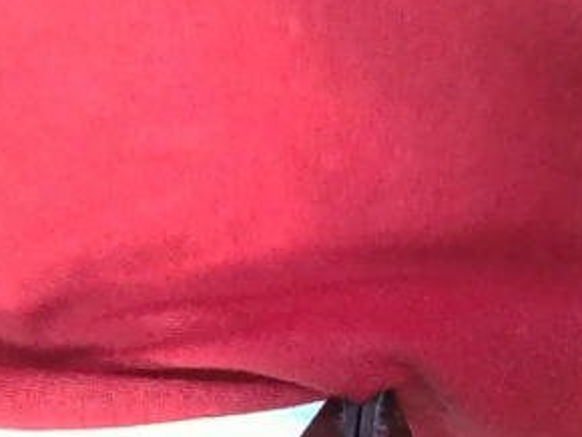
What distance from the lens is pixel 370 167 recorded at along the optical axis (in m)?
0.140

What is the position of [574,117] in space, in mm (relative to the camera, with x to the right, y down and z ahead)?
(51, -18, 139)

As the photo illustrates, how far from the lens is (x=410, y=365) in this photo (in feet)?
0.480

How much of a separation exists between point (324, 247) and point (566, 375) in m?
0.056

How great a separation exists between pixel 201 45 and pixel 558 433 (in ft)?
0.338

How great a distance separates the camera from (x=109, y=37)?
13.5 cm

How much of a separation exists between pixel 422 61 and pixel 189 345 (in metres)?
0.067

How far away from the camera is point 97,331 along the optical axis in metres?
0.152

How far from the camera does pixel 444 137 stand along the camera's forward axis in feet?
0.456

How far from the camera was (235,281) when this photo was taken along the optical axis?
0.486 feet

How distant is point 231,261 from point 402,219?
3.2 cm

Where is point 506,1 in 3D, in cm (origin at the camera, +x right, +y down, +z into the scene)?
(3.6, -3.6, 13.2)

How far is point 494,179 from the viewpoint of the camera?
14.2cm

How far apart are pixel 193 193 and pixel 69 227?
0.90 inches

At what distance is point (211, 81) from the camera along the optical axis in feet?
0.448

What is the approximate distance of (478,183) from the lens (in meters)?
0.142

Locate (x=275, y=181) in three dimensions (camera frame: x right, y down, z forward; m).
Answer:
(-0.002, -0.006, 0.141)

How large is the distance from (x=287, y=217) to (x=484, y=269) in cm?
3.8
